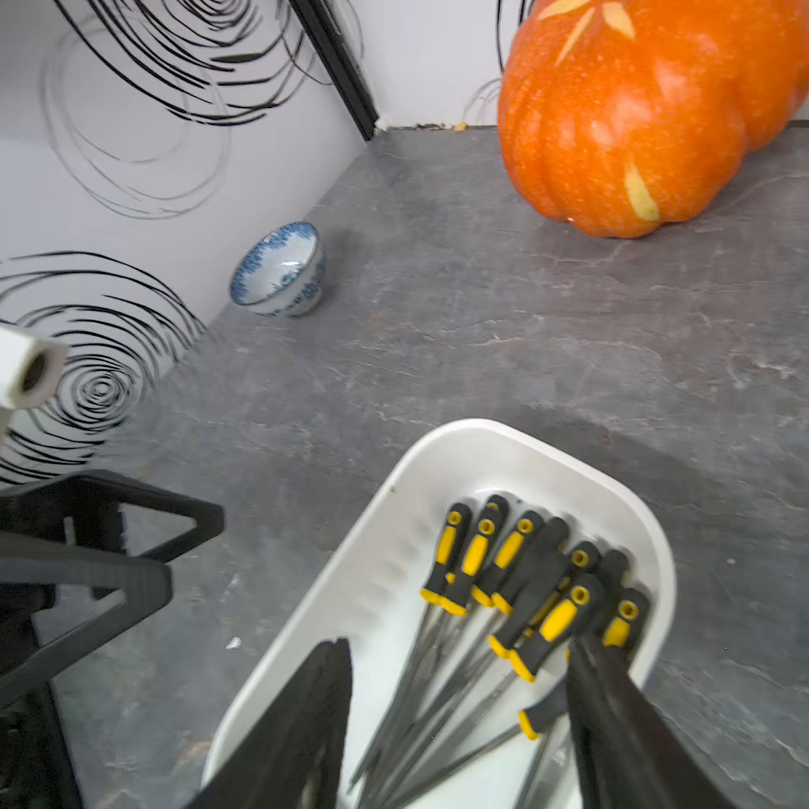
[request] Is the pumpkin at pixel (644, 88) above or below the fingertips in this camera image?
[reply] above
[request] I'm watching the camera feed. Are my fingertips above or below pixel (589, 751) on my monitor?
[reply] above
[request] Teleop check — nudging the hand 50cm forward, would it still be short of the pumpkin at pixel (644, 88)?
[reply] no
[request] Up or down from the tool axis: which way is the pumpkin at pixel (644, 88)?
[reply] up
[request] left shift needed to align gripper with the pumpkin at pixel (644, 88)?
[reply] no
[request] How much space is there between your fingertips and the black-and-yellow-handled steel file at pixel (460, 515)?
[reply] about 8.2in
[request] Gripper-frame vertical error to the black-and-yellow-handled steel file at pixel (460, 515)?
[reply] down 4.4in
